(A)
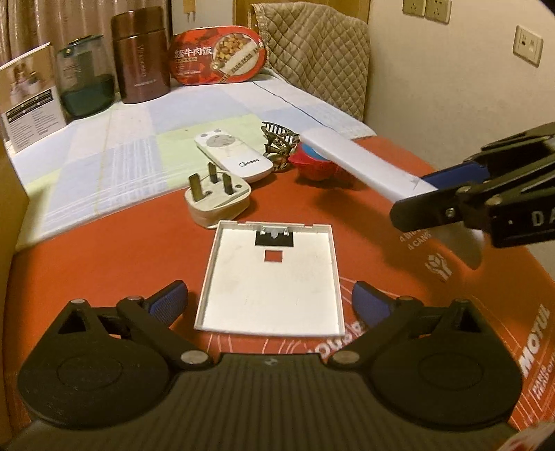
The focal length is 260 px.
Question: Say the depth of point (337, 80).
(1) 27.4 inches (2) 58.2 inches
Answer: (1) 27.4 inches

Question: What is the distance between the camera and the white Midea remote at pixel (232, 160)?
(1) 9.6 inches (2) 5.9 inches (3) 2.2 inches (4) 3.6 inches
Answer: (1) 9.6 inches

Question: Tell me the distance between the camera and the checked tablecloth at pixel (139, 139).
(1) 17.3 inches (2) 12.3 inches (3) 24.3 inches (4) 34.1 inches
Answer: (2) 12.3 inches

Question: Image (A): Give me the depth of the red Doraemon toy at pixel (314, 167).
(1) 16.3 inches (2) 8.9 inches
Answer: (2) 8.9 inches

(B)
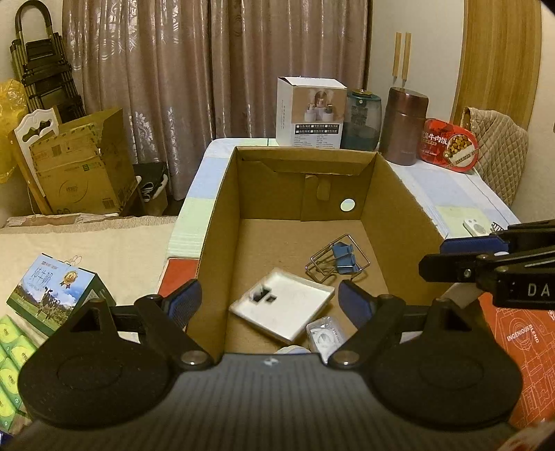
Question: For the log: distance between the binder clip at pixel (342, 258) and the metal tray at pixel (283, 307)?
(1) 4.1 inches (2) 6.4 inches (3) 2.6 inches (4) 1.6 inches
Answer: (1) 4.1 inches

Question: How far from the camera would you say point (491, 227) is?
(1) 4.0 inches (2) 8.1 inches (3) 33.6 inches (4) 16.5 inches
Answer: (4) 16.5 inches

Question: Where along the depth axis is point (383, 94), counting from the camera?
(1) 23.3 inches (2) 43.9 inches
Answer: (2) 43.9 inches

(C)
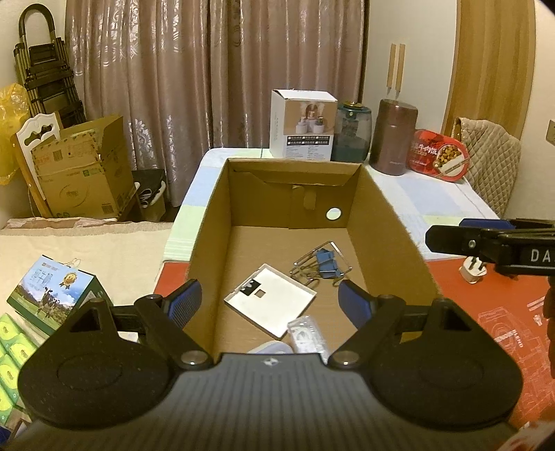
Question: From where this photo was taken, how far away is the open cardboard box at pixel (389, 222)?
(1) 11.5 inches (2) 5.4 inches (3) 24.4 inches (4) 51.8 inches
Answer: (1) 11.5 inches

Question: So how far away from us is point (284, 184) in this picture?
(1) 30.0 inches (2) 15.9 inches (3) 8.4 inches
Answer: (2) 15.9 inches

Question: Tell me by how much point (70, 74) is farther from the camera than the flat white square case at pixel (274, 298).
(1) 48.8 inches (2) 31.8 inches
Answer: (2) 31.8 inches

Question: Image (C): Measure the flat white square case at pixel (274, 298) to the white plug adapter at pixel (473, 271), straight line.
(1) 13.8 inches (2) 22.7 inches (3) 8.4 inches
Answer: (1) 13.8 inches

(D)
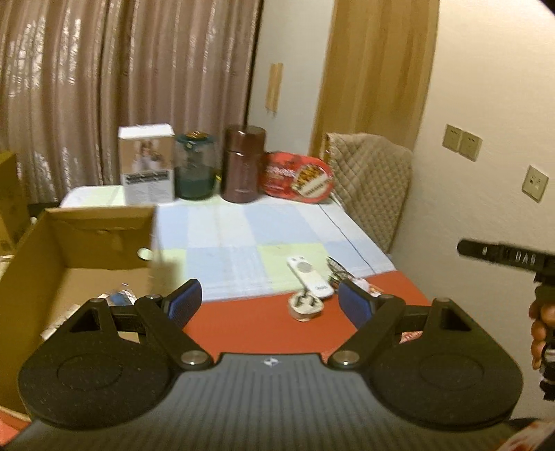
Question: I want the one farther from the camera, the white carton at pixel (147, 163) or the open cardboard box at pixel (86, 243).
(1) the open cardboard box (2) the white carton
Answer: (2) the white carton

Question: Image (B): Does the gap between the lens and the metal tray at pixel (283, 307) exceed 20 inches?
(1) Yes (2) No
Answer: (2) No

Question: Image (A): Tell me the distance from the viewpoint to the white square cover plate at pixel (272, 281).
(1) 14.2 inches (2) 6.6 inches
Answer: (2) 6.6 inches

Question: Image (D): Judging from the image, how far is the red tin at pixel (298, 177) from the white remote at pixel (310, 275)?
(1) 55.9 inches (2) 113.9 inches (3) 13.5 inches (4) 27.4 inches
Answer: (3) 13.5 inches

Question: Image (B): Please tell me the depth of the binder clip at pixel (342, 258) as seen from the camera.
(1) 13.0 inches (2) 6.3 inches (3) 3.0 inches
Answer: (1) 13.0 inches

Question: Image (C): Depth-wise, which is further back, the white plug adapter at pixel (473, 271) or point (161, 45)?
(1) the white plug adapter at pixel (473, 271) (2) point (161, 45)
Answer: (2) point (161, 45)

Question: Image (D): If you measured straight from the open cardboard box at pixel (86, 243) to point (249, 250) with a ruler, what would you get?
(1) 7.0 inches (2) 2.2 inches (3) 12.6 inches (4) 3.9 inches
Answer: (3) 12.6 inches

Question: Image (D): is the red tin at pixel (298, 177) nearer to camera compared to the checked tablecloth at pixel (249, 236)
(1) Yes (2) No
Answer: (2) No

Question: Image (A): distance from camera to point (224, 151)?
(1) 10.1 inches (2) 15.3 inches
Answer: (1) 10.1 inches

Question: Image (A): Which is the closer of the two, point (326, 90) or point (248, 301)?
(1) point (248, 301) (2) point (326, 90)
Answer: (1) point (248, 301)

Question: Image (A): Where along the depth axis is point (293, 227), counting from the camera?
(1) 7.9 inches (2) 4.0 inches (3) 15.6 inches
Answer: (1) 7.9 inches

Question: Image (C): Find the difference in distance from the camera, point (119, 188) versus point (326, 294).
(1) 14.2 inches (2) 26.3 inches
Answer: (2) 26.3 inches

